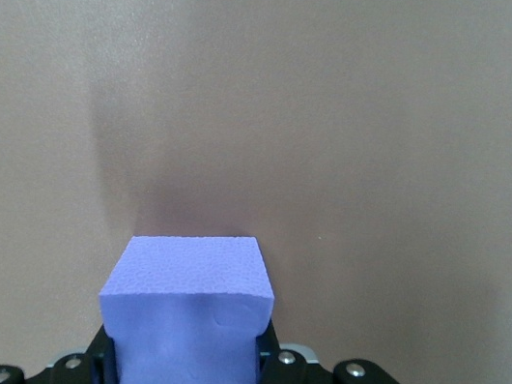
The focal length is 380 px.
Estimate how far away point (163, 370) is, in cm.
13.0
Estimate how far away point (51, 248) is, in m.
0.18
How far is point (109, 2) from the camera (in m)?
0.16
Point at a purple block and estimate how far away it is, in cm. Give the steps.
Pixel: (186, 303)
Endpoints: (105, 327), (265, 327)
Size in the image = 265 - 105 = 160 px
Actual size ≈ 5.5 cm
Distance = focal length × actual size / size in the image = 380 × 5.5 / 160 = 13.1 cm
